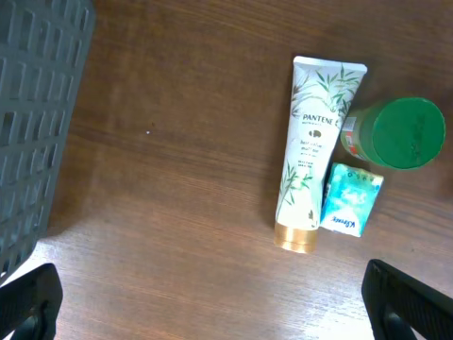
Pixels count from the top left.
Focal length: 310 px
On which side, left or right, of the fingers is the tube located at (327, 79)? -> right
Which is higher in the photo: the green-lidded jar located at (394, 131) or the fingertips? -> the green-lidded jar located at (394, 131)
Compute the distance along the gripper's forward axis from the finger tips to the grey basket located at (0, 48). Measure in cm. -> 13.9
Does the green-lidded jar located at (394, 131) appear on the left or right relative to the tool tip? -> right
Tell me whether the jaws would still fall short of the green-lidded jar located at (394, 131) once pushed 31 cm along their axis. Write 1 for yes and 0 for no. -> 0
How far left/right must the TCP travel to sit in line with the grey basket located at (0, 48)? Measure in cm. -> 13.7 left
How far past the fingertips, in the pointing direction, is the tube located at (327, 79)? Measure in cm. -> 26.5
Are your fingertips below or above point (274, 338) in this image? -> above
